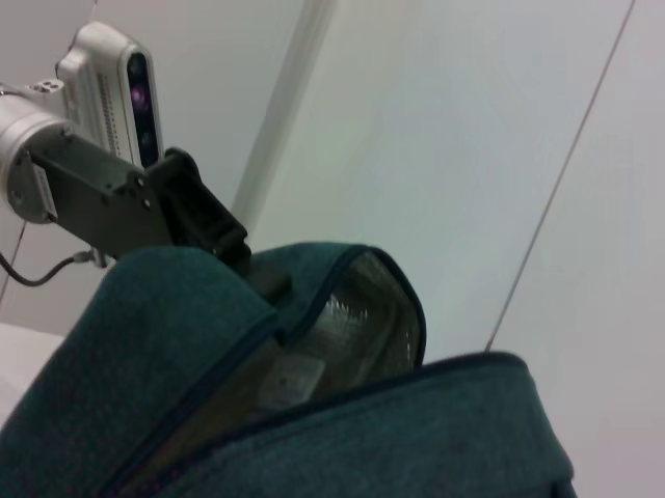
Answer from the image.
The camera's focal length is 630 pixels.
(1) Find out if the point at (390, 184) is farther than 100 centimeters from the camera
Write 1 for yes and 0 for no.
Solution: 0
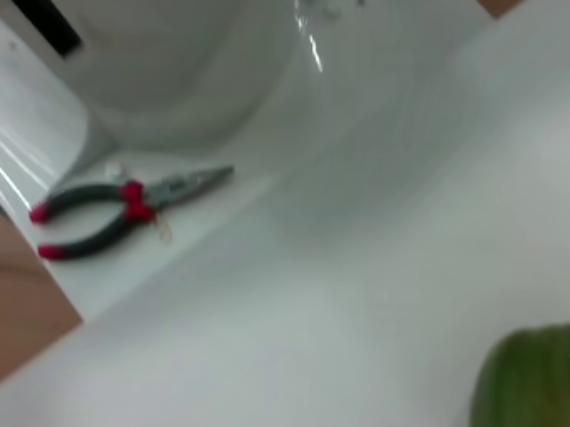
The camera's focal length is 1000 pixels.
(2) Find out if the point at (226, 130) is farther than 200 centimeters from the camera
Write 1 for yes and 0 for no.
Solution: 0
